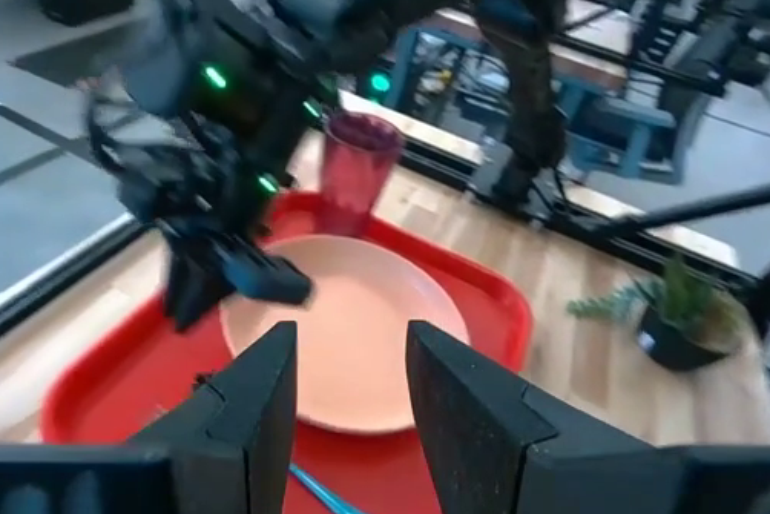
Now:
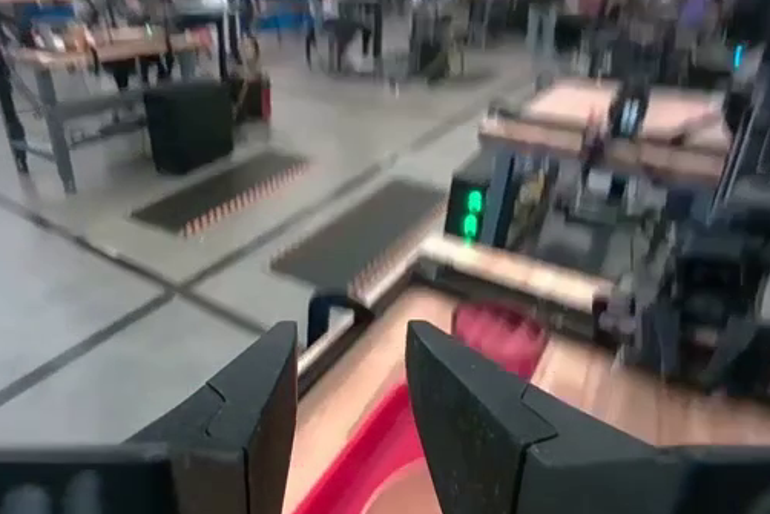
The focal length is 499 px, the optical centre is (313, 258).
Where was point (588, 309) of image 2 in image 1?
[449, 155]
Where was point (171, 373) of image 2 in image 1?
[61, 227]
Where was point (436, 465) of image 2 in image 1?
on the gripper
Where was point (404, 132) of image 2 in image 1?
hidden
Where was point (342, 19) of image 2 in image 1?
out of view
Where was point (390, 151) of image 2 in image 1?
hidden
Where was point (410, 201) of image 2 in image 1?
hidden
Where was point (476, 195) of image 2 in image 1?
[382, 75]
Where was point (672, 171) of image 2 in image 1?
[555, 63]
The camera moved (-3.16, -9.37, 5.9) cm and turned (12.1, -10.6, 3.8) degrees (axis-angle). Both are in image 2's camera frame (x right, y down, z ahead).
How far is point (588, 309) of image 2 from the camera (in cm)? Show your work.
In image 1: (449, 155)
Lens distortion: small
Corrected for the turn = (449, 155) rotated by (-12.1, 10.6, -3.8) degrees = (546, 246)
Parallax in y = 246 - 309 = -63 px
Pixels from centre = 246 - 258 = -12 px
Depth = (focal length * move down - pixels from centre * move ahead) / parallax = (499 * (-9.37) - (-12) * 5.9) / (-63) = (-4675.63 - (-70.8)) / (-63) = -4604.83 / (-63) = 73.1 cm
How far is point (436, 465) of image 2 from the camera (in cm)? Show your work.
In image 1: it moves with the camera, so can't triangulate
Estimated depth ~ 8.8 cm
